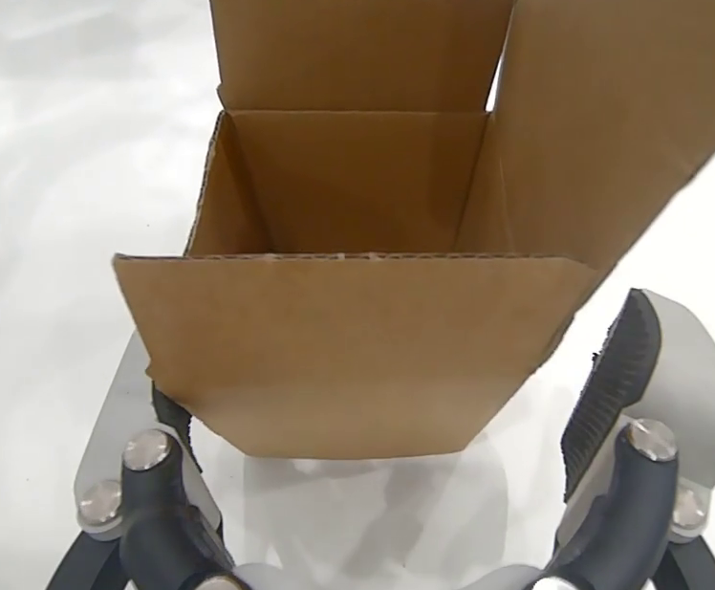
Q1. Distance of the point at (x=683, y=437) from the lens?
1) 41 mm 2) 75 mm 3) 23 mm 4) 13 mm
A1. 2

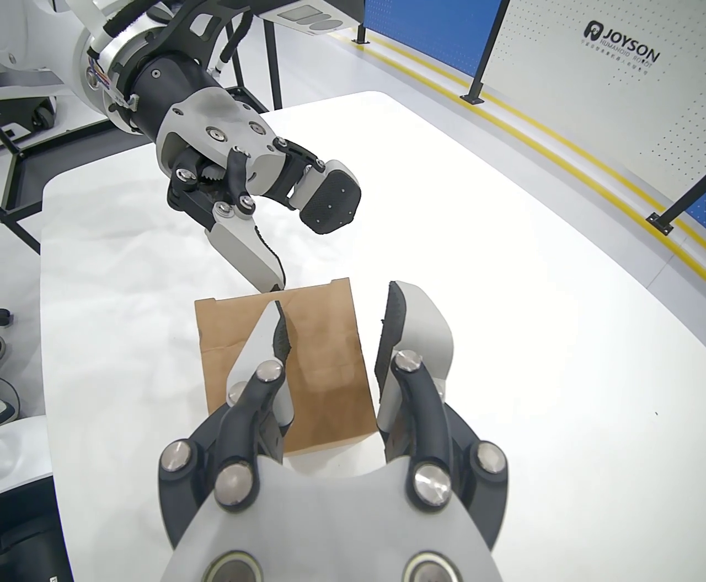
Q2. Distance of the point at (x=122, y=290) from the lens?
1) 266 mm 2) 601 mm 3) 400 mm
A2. 1

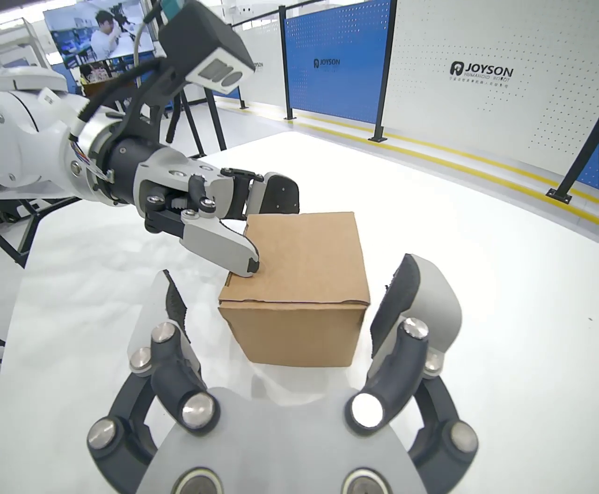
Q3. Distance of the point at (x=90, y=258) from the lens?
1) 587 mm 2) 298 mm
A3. 2

